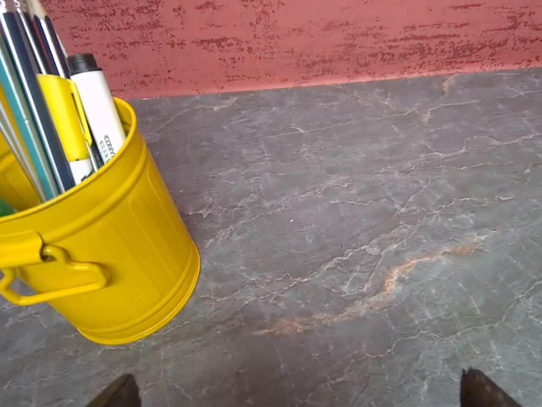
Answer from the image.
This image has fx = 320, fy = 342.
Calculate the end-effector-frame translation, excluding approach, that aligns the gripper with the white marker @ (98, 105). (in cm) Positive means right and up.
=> (-11.1, +5.3)
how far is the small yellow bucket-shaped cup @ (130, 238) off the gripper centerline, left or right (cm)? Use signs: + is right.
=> -9.0
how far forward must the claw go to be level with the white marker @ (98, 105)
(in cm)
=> 11.9
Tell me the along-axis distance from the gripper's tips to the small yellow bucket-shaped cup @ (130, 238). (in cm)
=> 8.3
